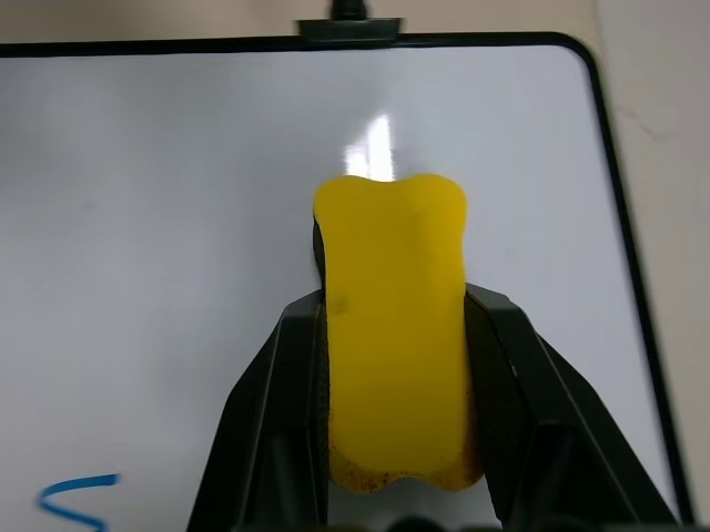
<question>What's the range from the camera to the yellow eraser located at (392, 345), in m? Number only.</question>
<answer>0.085</answer>
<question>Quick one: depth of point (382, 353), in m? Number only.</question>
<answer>0.085</answer>
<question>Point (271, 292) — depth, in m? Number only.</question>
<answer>0.115</answer>
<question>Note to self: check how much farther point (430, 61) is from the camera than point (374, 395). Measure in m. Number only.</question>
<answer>0.052</answer>
